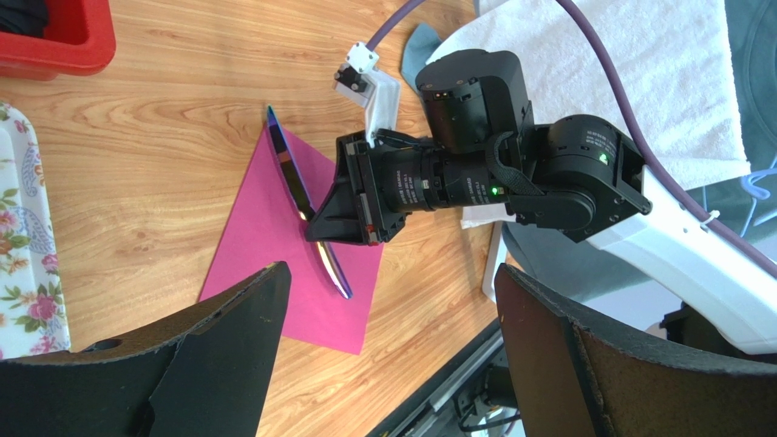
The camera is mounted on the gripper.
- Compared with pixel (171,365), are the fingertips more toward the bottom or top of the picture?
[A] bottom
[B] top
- [B]
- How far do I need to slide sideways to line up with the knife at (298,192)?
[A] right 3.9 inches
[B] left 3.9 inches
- [B]
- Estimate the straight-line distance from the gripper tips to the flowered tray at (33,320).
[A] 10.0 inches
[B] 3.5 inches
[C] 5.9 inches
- [A]
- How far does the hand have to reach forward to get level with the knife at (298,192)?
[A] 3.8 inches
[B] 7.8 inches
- [B]
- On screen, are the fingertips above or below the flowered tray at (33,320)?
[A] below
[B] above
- [B]
